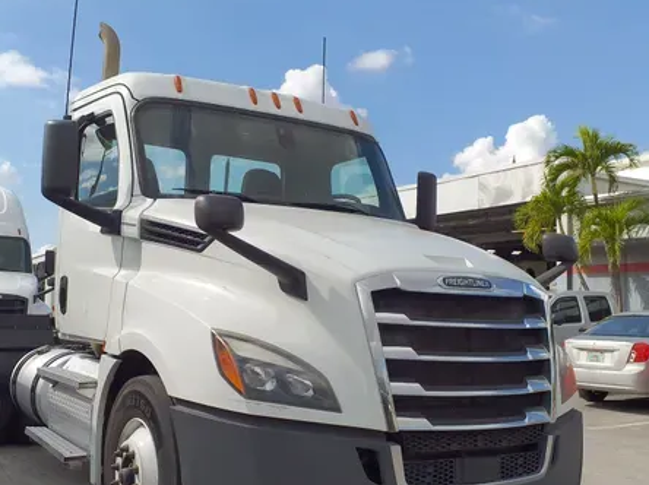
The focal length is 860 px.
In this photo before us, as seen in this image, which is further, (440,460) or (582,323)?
(582,323)

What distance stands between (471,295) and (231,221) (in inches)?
48.0

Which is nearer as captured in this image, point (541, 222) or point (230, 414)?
point (230, 414)

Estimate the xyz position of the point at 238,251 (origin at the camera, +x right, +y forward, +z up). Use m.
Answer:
(-0.39, 3.95, -0.04)

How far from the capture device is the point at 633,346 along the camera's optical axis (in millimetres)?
12425

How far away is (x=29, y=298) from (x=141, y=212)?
30.0 ft

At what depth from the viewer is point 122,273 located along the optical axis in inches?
200

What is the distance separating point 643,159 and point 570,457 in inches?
1235

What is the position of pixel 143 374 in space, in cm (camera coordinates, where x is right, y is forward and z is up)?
(-97, 458, -71)

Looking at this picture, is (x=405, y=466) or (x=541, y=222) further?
(x=541, y=222)

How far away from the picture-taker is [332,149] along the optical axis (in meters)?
5.85

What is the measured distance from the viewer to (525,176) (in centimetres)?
2623

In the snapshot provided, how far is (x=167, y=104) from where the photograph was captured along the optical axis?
5.39 metres

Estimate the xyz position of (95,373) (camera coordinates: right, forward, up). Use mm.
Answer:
(-1455, 5395, -832)

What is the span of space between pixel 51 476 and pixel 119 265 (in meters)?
2.66

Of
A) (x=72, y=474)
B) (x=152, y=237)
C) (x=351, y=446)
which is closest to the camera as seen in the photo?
(x=351, y=446)

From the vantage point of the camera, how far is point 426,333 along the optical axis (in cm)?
406

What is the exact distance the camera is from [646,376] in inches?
482

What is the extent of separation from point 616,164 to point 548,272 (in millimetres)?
19941

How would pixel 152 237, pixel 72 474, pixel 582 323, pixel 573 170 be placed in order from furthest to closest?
1. pixel 573 170
2. pixel 582 323
3. pixel 72 474
4. pixel 152 237

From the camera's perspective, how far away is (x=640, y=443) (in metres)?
9.82

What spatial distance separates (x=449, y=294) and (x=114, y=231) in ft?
7.09

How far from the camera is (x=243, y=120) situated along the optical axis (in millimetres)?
5597
